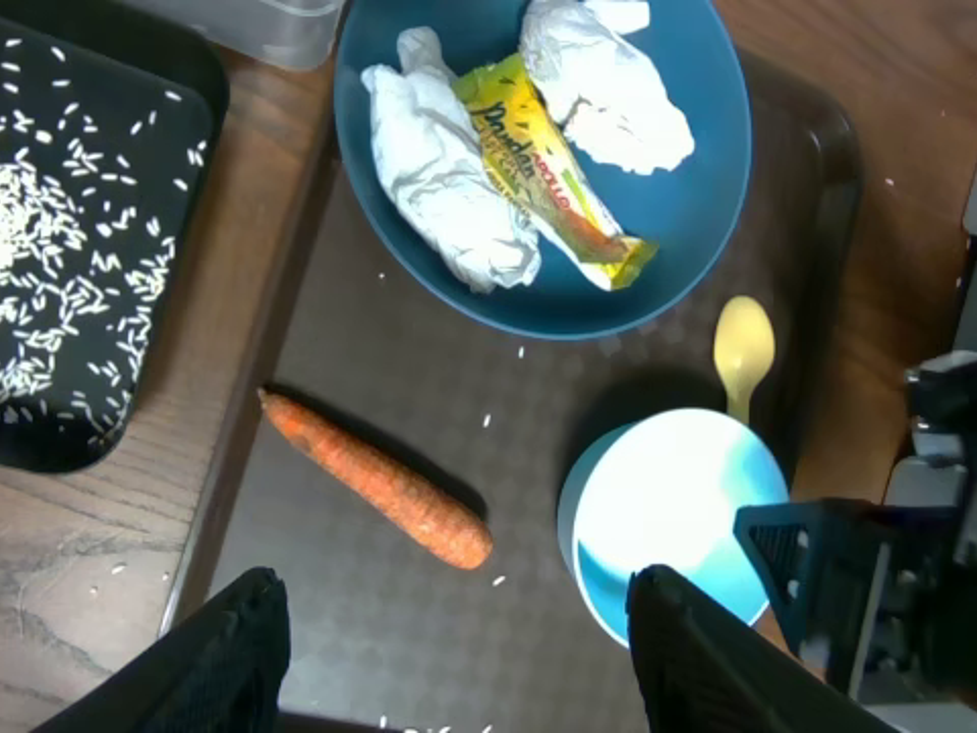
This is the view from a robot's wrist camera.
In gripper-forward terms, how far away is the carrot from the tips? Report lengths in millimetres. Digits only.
175
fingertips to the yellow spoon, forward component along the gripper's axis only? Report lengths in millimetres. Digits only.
274
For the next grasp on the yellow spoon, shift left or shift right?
right
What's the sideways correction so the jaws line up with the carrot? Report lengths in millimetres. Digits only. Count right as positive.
-19
